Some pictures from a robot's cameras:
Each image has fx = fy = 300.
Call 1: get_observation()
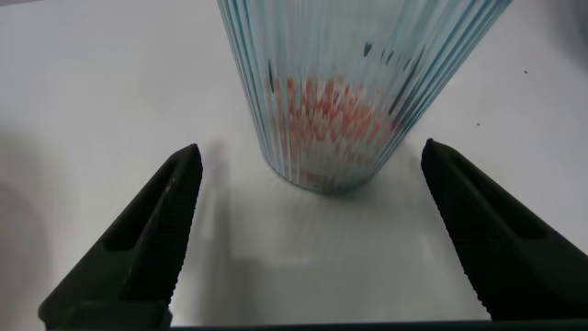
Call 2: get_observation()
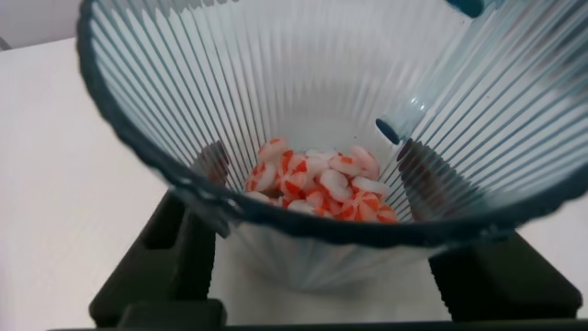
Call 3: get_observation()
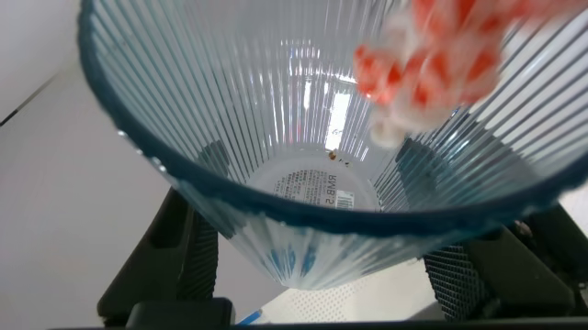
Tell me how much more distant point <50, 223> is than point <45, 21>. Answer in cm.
10.8
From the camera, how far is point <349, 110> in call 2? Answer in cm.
15.3
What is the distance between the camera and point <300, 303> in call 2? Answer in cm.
12.3
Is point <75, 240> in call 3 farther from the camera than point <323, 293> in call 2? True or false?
True.
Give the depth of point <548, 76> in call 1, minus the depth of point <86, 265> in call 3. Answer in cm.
-26.3
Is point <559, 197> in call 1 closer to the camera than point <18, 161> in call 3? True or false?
True.
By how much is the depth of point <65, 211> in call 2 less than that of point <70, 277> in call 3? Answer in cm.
30.7
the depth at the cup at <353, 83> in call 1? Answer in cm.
7.5
